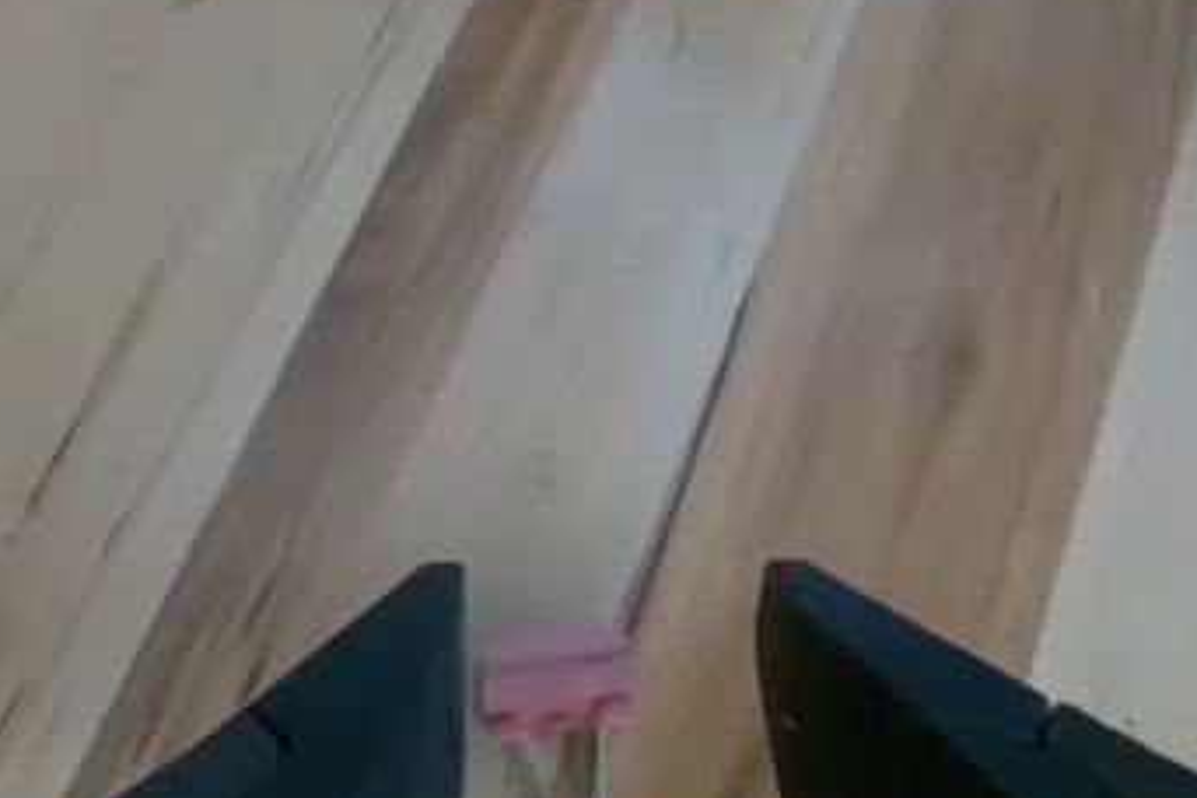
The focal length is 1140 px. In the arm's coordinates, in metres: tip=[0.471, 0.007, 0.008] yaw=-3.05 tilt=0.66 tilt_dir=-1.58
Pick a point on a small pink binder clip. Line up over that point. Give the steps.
Small pink binder clip: at (554, 684)
Spot straight below the gripper: (614, 624)
Gap right in the image ≈ -0.007 m
Gap up in the image ≈ -0.006 m
Image right, in the arm's axes = (cos(yaw), sin(yaw)) = (cos(-3.05), sin(-3.05)) = (-0.996, -0.091)
Image up, in the arm's axes = (-sin(yaw), cos(yaw)) = (0.091, -0.996)
Move = gap right × image right + gap up × image up = -0.007 × (-0.996, -0.091) + (-0.006) × (0.091, -0.996) = (0.006, 0.007) m
Target = tip + move = (0.471, 0.007) + (0.006, 0.007) = (0.477, 0.014) m
Distance to move = √(0.006² + 0.007²) = 0.009 m
Lined up to begin with (within 0.02 m)? 0.009 < 0.02, so yes
